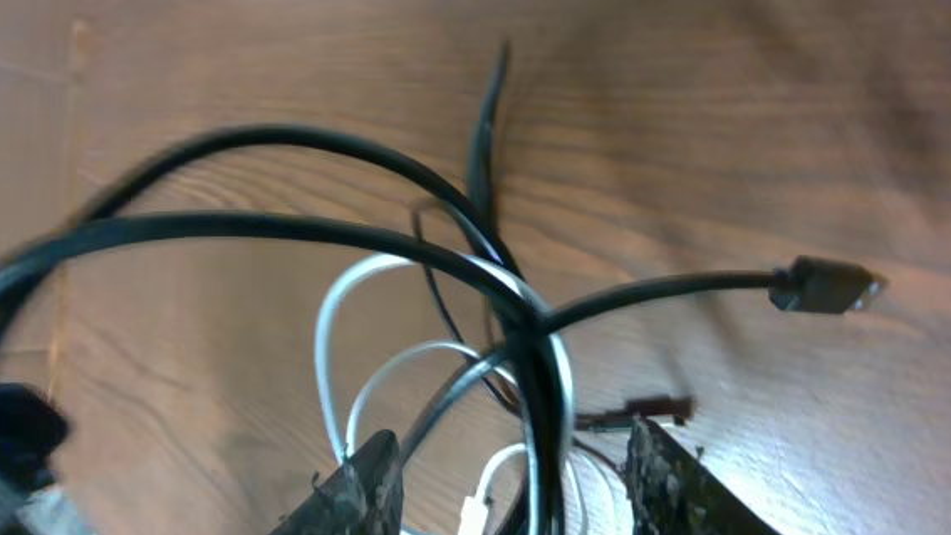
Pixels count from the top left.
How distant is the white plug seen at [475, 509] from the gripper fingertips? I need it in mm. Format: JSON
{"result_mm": 238}
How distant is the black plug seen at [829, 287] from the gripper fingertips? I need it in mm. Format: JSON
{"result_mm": 172}
